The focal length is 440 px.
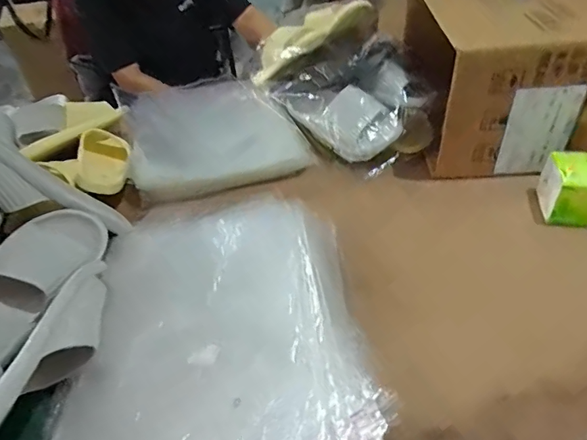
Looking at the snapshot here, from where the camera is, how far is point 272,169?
0.80 meters

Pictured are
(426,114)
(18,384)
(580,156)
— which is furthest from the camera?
(426,114)

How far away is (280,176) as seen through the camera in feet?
2.65

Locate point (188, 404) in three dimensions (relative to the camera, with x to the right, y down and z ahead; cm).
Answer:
(-11.5, 20.2, 48.5)

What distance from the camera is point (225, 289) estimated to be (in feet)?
1.91

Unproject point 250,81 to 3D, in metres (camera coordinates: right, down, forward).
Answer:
(-0.093, -0.303, 0.964)

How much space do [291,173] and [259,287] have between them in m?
0.30

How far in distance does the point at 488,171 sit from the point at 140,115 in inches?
26.22

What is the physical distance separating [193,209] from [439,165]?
429 millimetres

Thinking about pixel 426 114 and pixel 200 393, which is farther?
pixel 426 114

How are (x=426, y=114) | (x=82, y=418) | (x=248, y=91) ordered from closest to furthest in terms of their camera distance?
(x=82, y=418) < (x=426, y=114) < (x=248, y=91)

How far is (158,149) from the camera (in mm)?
855

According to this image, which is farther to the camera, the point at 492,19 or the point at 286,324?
the point at 492,19

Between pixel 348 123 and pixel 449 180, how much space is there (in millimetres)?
205

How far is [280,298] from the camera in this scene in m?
0.55

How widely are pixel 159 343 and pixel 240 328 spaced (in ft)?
0.33

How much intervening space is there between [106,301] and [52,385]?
11.1 cm

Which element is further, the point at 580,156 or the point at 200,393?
the point at 580,156

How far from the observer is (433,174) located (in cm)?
76.1

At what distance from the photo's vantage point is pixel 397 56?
0.86 meters

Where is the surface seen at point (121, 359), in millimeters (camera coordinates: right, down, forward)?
(-203, 165, 524)

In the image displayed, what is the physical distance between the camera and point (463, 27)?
2.201ft

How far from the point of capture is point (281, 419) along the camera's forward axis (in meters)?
0.46
